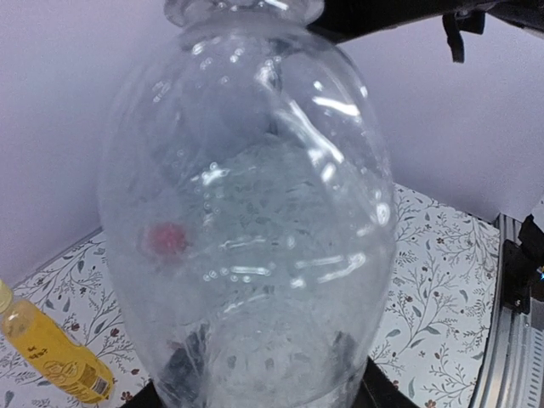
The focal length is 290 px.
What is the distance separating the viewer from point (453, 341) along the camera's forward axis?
345 mm

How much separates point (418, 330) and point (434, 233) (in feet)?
0.803

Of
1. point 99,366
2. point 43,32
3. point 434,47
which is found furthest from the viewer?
point 434,47

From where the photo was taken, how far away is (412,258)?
1.595 feet

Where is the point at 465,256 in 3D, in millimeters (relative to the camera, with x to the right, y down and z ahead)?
(394, 112, 484)

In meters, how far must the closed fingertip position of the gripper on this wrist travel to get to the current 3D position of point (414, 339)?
0.372

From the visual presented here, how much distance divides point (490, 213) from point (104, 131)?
3.041 feet

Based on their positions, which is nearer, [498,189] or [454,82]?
[454,82]

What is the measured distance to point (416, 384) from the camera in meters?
0.301

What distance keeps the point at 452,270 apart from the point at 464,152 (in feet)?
1.019

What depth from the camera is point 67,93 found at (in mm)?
400

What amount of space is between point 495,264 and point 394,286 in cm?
25.3

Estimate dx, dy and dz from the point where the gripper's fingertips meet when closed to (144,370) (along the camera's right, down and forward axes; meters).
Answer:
(-0.169, 0.177, 0.227)

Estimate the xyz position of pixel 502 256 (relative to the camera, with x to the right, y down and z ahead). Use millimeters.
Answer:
(502, 120, 475)

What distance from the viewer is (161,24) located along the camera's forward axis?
489mm

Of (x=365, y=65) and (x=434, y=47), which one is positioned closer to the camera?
(x=434, y=47)

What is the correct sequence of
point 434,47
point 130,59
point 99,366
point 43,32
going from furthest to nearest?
point 434,47 → point 130,59 → point 43,32 → point 99,366

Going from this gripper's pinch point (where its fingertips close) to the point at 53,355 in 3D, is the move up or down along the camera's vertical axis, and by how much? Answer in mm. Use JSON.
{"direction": "down", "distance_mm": 102}

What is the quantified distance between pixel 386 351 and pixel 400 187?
44.0 cm

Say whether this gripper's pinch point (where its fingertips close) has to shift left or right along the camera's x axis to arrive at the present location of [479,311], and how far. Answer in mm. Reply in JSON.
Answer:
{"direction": "right", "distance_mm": 359}

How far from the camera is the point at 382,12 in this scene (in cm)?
9.2

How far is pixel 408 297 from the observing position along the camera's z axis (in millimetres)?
418

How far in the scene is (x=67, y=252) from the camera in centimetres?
47.9

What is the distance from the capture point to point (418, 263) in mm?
476

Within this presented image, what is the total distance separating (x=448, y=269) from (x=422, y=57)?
468mm

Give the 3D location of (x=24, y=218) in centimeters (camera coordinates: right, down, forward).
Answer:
(-45.4, 3.4, 40.4)

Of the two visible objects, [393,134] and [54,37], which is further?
[393,134]
